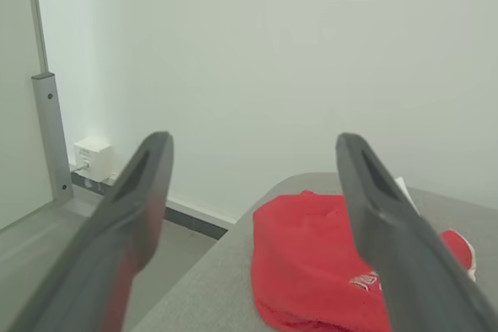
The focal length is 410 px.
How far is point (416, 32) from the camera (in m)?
0.618
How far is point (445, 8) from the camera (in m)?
0.589
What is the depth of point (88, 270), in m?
0.068
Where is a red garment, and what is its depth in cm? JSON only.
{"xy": [319, 302], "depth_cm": 28.9}
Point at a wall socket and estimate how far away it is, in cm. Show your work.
Location: (91, 147)
Endpoints: (93, 137), (94, 180)
Span in pixels = √((94 - 93)² + (180 - 137)²) = 43 px
True span ≈ 11.8 cm
Depth = focal length · true span / span in pixels = 410 · 11.8 / 43 = 112.5 cm
